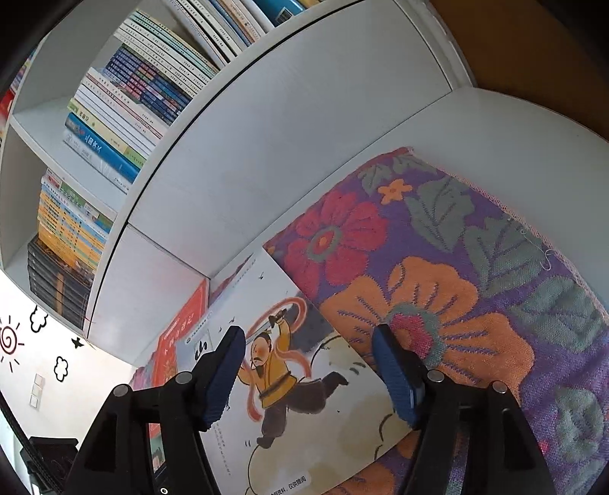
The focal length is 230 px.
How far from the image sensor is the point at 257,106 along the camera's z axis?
21.6 centimetres

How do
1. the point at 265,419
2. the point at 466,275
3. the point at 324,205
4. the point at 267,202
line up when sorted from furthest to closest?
the point at 267,202, the point at 324,205, the point at 265,419, the point at 466,275

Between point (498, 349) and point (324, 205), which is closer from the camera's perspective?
point (498, 349)

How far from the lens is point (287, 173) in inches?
10.97

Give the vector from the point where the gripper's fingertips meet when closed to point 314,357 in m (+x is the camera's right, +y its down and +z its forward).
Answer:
(0.003, 0.016, 0.004)

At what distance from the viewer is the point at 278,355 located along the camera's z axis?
6.00 inches

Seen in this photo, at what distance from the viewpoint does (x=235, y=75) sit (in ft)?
0.606

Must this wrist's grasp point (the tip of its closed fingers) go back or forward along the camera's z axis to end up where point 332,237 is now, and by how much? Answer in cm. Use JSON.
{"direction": "forward", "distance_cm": 5.9}

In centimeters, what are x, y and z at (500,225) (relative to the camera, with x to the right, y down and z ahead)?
(10.9, -2.5, 9.7)

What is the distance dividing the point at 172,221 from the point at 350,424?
0.324 meters

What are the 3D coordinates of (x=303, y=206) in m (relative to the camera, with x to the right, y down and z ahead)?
(-0.005, -0.076, 0.275)

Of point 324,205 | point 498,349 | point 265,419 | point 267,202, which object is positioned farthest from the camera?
point 267,202

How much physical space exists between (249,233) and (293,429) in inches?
10.63

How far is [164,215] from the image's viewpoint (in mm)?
284

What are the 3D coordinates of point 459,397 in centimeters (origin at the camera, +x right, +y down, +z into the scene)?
(5.5, 4.6, 6.2)

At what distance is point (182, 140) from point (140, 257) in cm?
20.9

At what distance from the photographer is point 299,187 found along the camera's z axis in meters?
0.294

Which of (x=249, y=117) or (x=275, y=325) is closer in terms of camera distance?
(x=275, y=325)

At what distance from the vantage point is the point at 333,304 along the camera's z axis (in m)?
0.151

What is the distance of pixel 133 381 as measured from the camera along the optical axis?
1.308 ft

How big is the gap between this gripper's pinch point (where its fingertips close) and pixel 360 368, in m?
0.035

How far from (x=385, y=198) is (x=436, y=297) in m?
0.094

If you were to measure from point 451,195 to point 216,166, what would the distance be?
0.842 ft

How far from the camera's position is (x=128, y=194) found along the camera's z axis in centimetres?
24.7

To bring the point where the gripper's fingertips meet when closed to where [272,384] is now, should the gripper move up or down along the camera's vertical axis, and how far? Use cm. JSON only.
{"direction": "down", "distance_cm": 4.0}

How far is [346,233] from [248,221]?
0.181m

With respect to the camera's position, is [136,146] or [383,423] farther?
[136,146]
